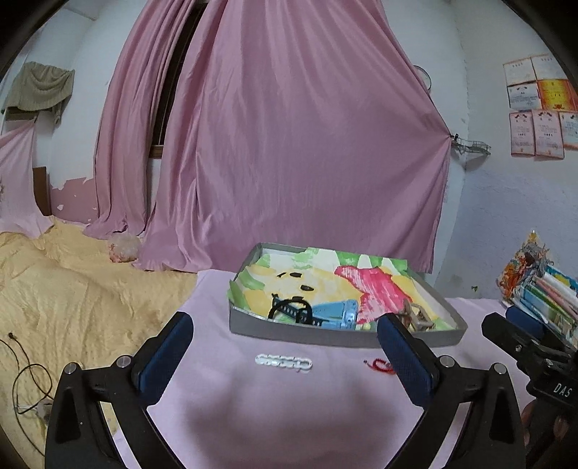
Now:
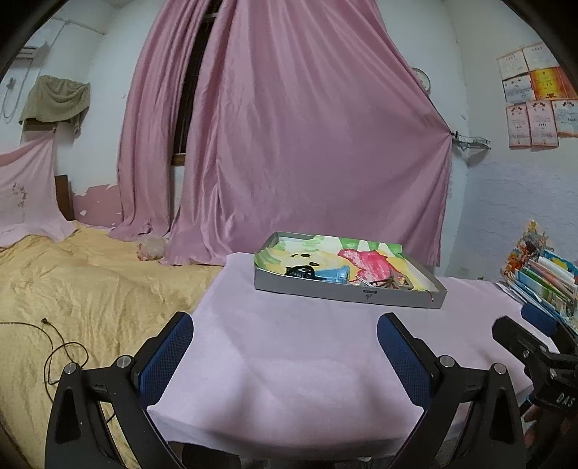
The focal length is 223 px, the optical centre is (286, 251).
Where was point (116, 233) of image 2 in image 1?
[91, 231]
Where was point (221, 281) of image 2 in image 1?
hidden
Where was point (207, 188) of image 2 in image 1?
[185, 185]
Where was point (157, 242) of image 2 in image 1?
[130, 242]
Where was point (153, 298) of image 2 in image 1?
[121, 310]
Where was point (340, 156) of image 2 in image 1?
[333, 153]
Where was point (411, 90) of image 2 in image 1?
[412, 88]
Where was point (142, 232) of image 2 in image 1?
[117, 230]
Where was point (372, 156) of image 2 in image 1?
[368, 154]
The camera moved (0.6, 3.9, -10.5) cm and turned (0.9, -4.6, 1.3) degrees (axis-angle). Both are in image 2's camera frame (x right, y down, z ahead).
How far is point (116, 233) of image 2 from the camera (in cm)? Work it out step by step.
In image 1: (91, 231)
Lens distortion: too large to triangulate
Estimated depth ~ 132.2 cm
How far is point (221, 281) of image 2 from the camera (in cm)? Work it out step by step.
In image 1: hidden, so can't triangulate
Estimated depth ~ 35.6 cm
